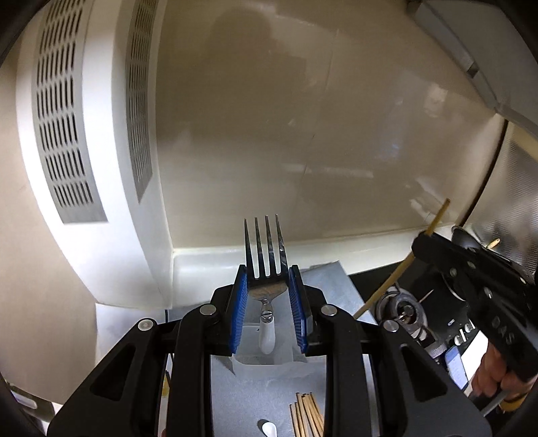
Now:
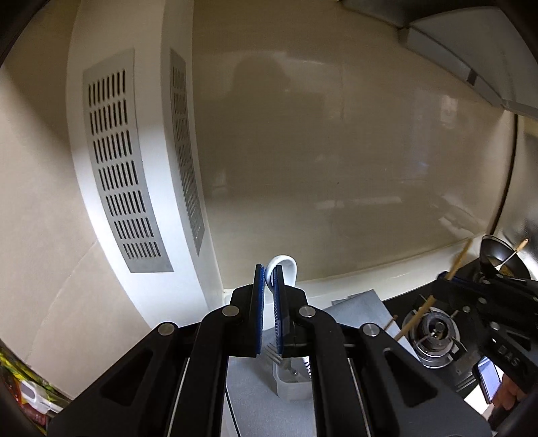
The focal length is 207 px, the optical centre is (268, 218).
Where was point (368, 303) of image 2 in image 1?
[332, 276]
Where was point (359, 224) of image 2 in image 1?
[330, 187]
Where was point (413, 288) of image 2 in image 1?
[380, 265]
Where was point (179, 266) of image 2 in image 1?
[114, 215]
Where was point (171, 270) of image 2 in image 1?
[105, 219]
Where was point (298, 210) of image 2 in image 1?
[263, 161]
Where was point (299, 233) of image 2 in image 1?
[261, 188]
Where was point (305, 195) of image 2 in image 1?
[273, 144]
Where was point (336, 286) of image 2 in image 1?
[297, 254]
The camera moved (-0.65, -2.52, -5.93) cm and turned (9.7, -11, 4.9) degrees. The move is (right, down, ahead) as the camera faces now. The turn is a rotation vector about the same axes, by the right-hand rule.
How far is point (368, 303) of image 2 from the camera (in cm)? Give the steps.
Match in image 1: (332, 276)
Lens distortion: too large to triangulate
Depth by eye ≈ 46.4 cm
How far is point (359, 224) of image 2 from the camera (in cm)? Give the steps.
Match in image 1: (330, 187)
Lens distortion: too large to triangulate
Depth by eye ≈ 45.8 cm
